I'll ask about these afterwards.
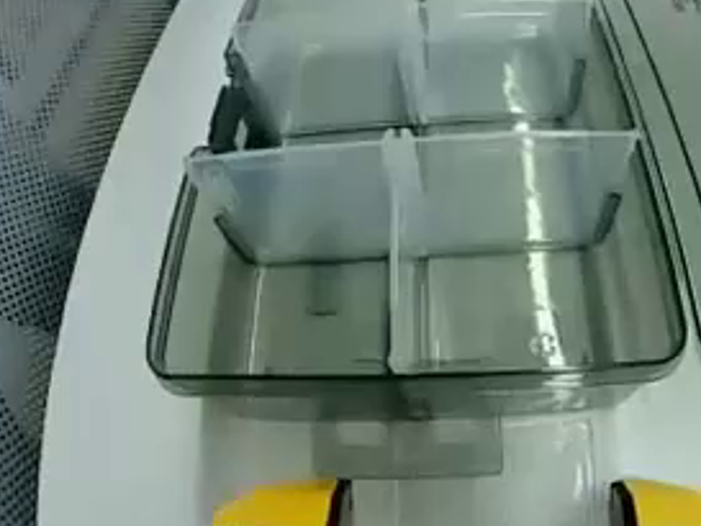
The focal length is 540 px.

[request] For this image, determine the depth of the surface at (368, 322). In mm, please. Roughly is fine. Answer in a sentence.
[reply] The surface at (368, 322) appears at a camera distance of 159 millimetres.
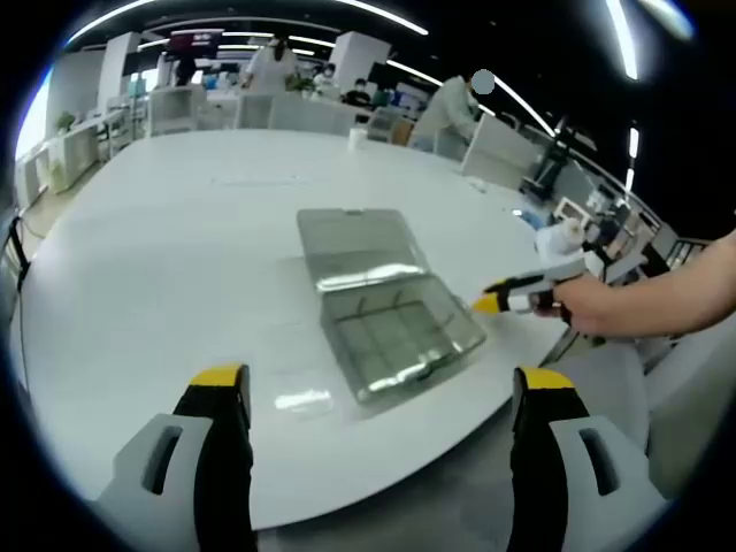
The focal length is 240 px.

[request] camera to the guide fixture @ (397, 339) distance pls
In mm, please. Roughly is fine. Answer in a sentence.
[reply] The camera sees the guide fixture @ (397, 339) at a depth of 285 millimetres.
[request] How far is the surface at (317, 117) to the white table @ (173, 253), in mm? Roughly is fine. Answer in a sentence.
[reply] The surface at (317, 117) and the white table @ (173, 253) are 1025 millimetres apart.
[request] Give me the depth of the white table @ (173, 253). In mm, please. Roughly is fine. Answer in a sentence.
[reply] Looking through the camera, the white table @ (173, 253) is about 266 millimetres away.
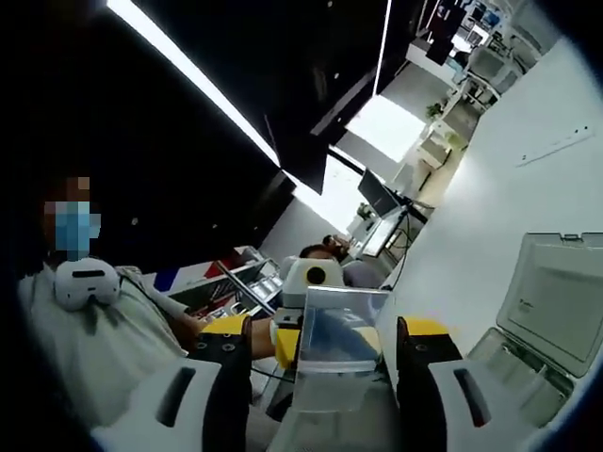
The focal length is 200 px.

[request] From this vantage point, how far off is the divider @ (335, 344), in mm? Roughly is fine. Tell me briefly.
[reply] The depth at the divider @ (335, 344) is 99 millimetres.
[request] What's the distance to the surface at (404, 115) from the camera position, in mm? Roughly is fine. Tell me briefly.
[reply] The depth of the surface at (404, 115) is 4103 millimetres.
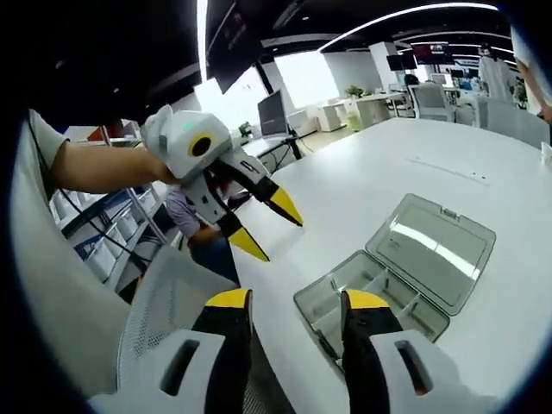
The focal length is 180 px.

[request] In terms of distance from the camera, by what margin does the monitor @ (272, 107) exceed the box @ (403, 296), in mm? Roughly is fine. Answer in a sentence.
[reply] Subtracting the depth of the box @ (403, 296) from that of the monitor @ (272, 107) gives 656 millimetres.
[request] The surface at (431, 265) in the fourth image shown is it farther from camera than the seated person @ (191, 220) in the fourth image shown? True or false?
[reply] false
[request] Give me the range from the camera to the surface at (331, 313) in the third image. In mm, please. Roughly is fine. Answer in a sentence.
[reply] The surface at (331, 313) in the third image has a depth from the camera of 104 millimetres.
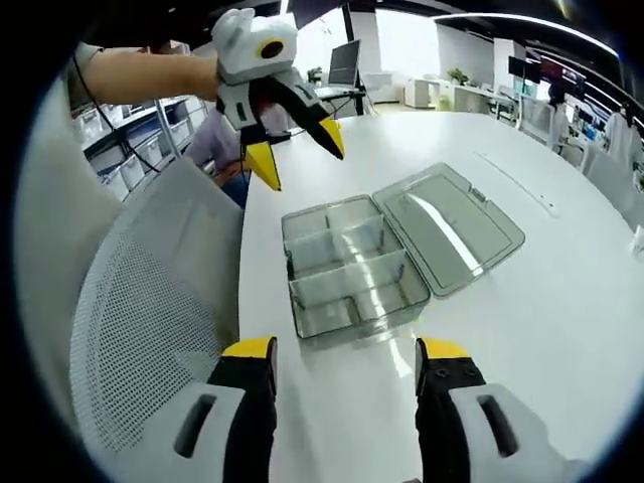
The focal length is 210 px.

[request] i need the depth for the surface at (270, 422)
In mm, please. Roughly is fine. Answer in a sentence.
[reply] Relative to the camera, the surface at (270, 422) sits at a depth of 62 millimetres.
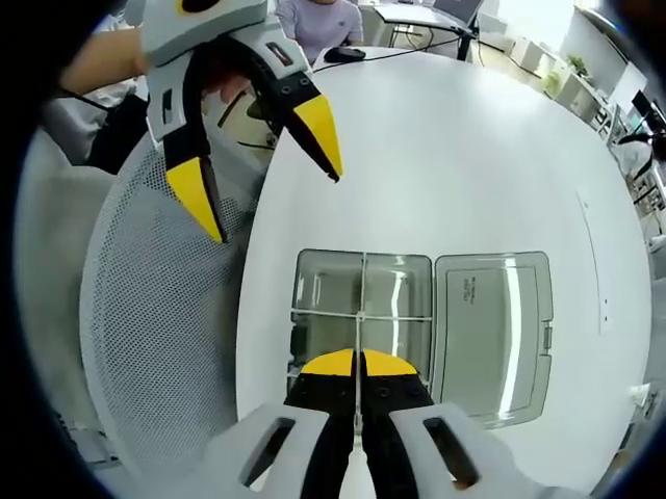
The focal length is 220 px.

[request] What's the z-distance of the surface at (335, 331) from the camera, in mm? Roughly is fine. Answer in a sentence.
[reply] The camera is separated from the surface at (335, 331) by 210 millimetres.
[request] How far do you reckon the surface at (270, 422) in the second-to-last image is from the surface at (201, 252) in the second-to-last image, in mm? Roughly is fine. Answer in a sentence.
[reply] The Euclidean distance from the surface at (270, 422) in the second-to-last image to the surface at (201, 252) in the second-to-last image measures 272 millimetres.
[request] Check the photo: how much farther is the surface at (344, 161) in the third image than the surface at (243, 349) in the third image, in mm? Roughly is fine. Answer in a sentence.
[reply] From the viewpoint, the surface at (344, 161) in the third image is farther than the surface at (243, 349) in the third image by approximately 947 millimetres.
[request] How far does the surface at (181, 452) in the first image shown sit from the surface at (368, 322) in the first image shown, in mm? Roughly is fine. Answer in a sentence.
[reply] The segment joining the surface at (368, 322) in the first image shown and the surface at (181, 452) in the first image shown has a length of 71 millimetres.
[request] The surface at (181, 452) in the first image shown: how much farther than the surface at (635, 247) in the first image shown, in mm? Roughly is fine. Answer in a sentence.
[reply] The depth gap between the surface at (635, 247) in the first image shown and the farther surface at (181, 452) in the first image shown is 39 millimetres.
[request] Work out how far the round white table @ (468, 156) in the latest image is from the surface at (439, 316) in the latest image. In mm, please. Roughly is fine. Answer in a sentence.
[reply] The Euclidean distance from the round white table @ (468, 156) in the latest image to the surface at (439, 316) in the latest image measures 246 millimetres.
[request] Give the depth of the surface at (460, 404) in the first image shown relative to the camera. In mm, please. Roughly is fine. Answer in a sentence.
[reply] Along the camera's viewing axis, the surface at (460, 404) in the first image shown is 102 millimetres out.
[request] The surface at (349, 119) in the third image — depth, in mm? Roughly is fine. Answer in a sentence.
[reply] The surface at (349, 119) in the third image is at a depth of 4453 millimetres.
